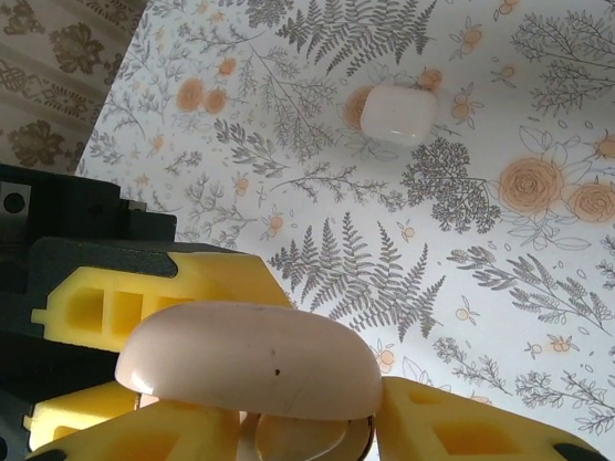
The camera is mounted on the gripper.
Q1. Can you tell how far the white rounded box seen at <397, 112> is from the camera in cm?
A1. 34 cm

Q2. Can you tell how far point <482, 207> is from the camera in cm?
A2. 32 cm

Q3. Can you tell how far point <509, 101> is from the camera in cm?
A3. 32 cm

Q4. Can you tell how far point <433, 333> is from the camera in cm?
A4. 32 cm

Q5. Can you tell how far point <522, 399> is from the camera in cm?
A5. 29 cm

